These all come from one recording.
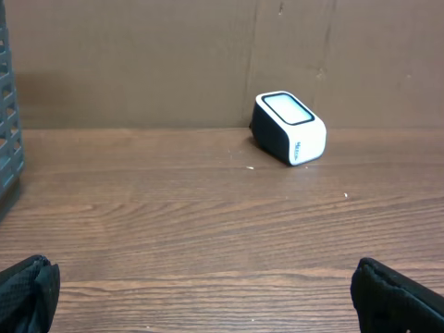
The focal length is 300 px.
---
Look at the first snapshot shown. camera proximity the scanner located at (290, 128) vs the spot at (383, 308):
The spot at (383, 308)
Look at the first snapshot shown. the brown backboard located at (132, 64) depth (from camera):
55 cm
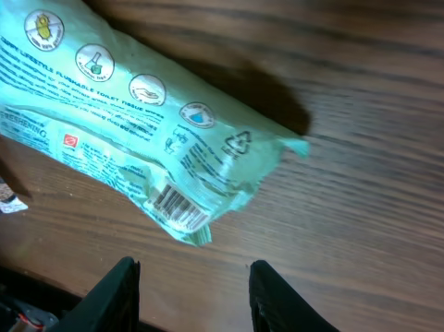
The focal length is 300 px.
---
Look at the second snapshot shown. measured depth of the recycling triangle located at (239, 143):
10 cm
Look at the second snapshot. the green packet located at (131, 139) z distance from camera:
11 cm
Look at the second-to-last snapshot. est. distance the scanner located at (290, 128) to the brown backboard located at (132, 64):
31 cm
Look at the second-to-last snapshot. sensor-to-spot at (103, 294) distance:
27 cm
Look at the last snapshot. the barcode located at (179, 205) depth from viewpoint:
13 cm
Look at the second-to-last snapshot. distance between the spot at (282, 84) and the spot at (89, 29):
38 cm
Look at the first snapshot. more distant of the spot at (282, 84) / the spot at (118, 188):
The spot at (282, 84)
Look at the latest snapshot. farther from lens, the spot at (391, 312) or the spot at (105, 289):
The spot at (391, 312)
